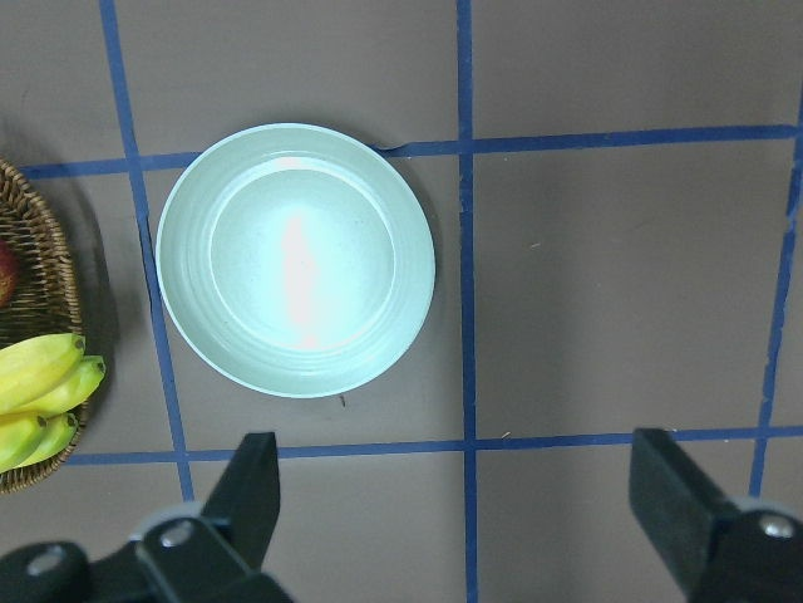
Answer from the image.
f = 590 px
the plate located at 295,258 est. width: 20 centimeters
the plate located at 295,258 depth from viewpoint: 43 centimeters
